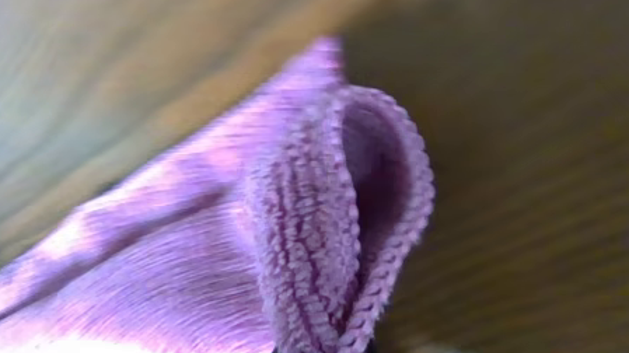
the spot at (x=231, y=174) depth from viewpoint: 12.8 centimetres
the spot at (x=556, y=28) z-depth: 8.2 centimetres
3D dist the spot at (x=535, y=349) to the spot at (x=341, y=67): 7.3 centimetres
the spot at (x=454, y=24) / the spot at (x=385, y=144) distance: 2.8 centimetres
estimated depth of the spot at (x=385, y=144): 9.4 centimetres
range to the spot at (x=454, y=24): 9.3 centimetres
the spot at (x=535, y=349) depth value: 8.8 centimetres
